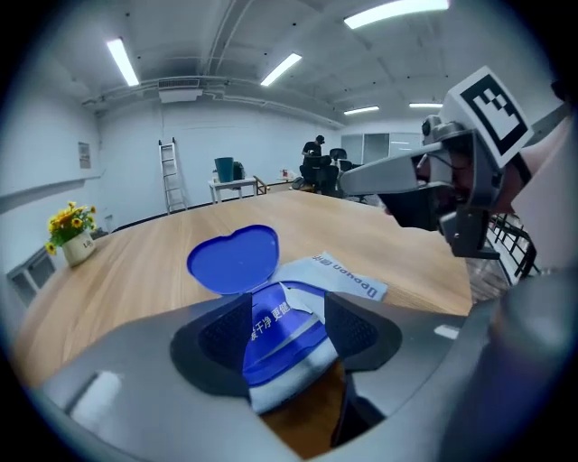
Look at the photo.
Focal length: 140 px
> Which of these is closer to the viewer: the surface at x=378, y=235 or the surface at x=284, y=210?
The surface at x=378, y=235.
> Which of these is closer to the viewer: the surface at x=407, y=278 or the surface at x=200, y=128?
The surface at x=407, y=278.
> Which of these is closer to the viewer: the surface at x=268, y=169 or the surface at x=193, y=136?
The surface at x=193, y=136.
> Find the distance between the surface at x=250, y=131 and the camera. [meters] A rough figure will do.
~3.4 m.
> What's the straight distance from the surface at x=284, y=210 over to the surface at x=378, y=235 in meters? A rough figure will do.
~0.3 m.
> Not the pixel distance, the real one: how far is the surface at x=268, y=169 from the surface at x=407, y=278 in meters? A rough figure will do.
~4.4 m.
